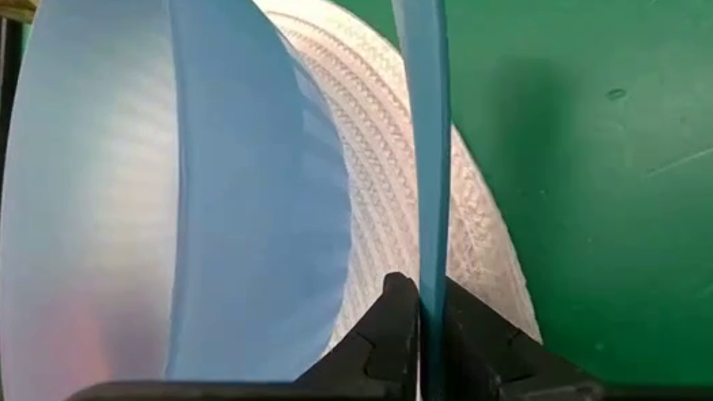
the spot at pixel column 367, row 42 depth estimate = 148 mm
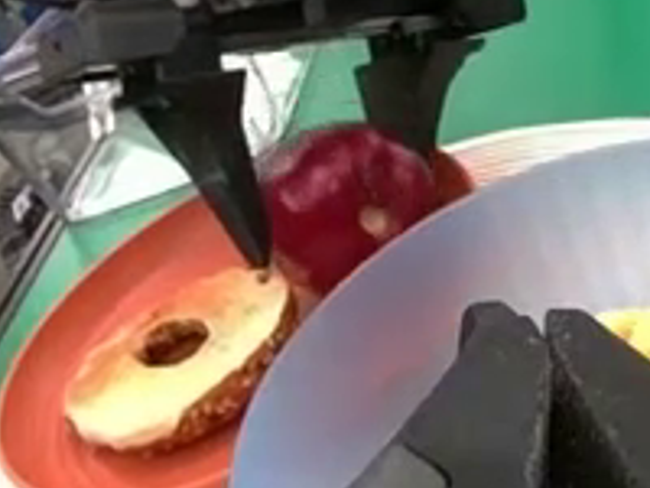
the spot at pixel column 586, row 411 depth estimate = 83 mm
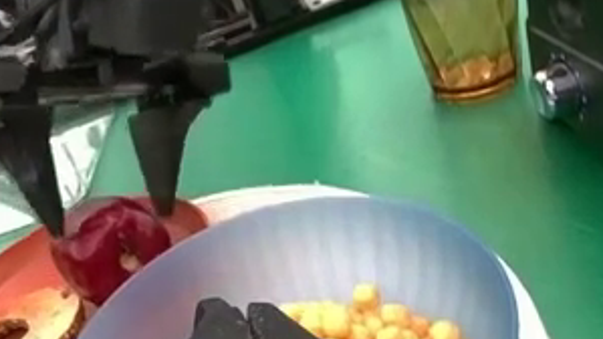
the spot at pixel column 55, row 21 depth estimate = 354 mm
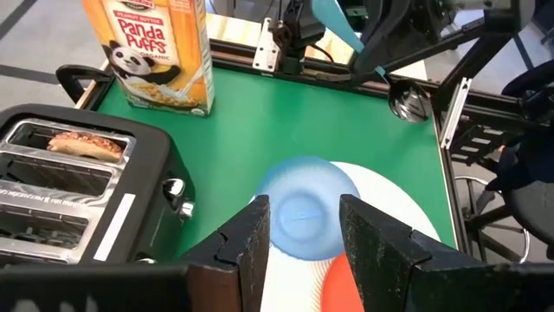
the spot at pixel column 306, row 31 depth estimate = 549 mm
